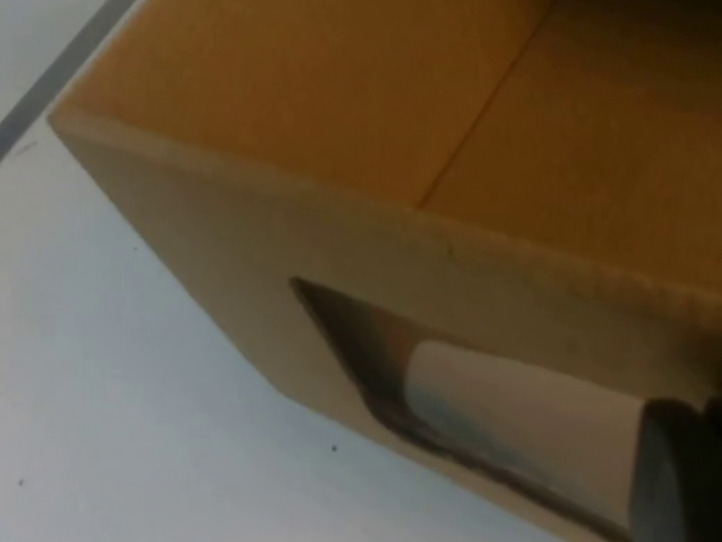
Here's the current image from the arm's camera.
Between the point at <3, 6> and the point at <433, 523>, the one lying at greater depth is the point at <3, 6>.
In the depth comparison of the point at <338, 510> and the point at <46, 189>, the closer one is the point at <338, 510>.
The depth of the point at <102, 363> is 480 millimeters.
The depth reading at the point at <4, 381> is 489 millimeters.
